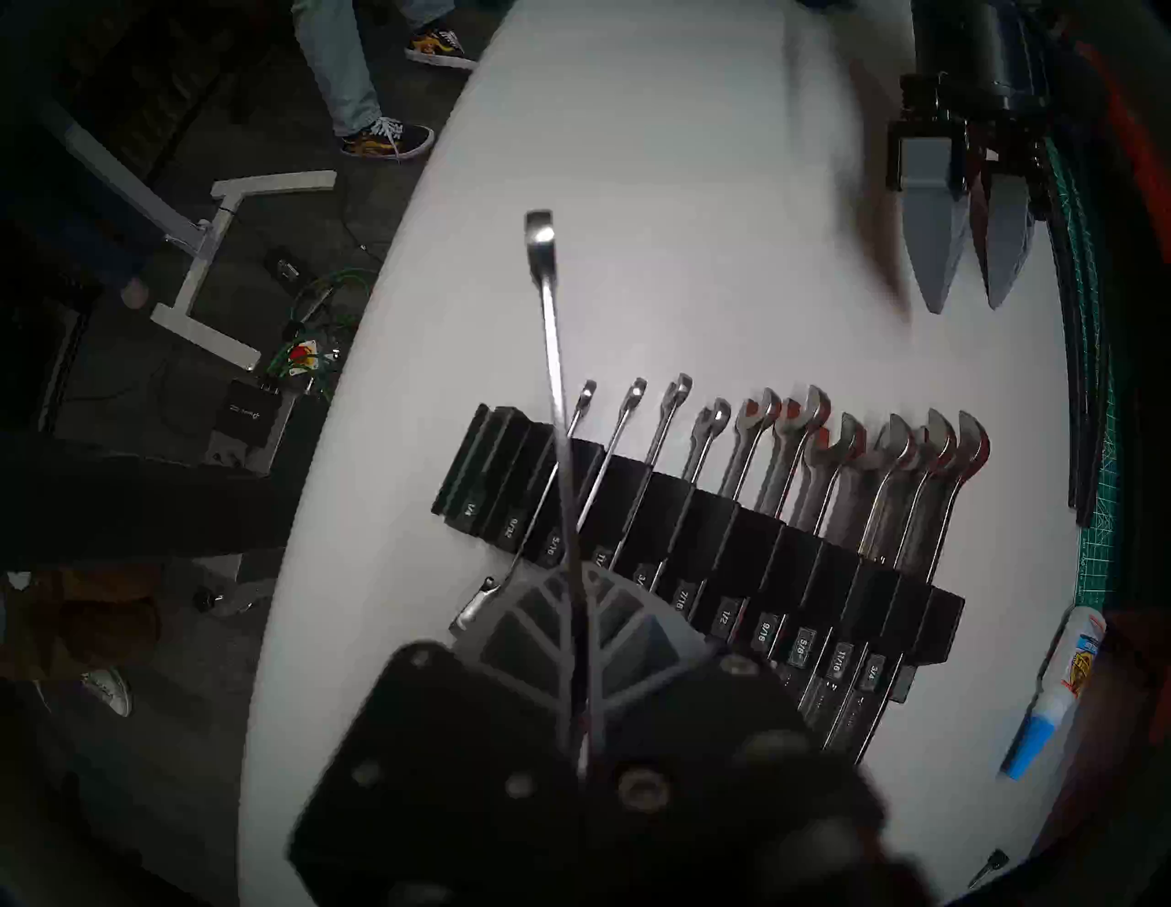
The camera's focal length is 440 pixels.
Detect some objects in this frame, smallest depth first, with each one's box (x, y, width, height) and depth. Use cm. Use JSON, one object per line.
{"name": "black wrench holder", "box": [432, 404, 532, 357], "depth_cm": 16.8}
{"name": "white metal table leg", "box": [41, 102, 295, 269], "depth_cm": 112.7}

